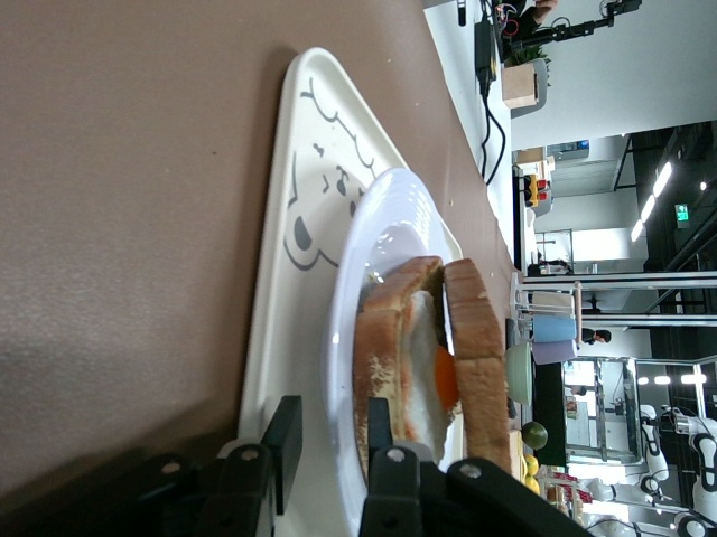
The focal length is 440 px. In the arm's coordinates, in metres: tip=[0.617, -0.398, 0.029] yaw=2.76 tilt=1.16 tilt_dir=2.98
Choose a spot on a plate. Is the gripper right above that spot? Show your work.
Plate: at (397, 226)
Spot straight below the gripper: (334, 437)
Error right in the image ≈ 0.082 m
Error up in the image ≈ 0.097 m
Image right, in the arm's axes = (cos(yaw), sin(yaw)) = (cos(2.76), sin(2.76)) = (-0.928, 0.372)
Image up, in the arm's axes = (-sin(yaw), cos(yaw)) = (-0.372, -0.928)
Move = error right × image right + error up × image up = 0.082 × (-0.928, 0.372) + 0.097 × (-0.372, -0.928) = (-0.112, -0.060) m
New position = tip + move = (0.617, -0.398) + (-0.112, -0.060) = (0.505, -0.458) m
Distance to move = √((-0.112)² + (-0.060)²) = 0.127 m
Lined up (within 0.02 m)? 0.127 ≥ 0.02, so no
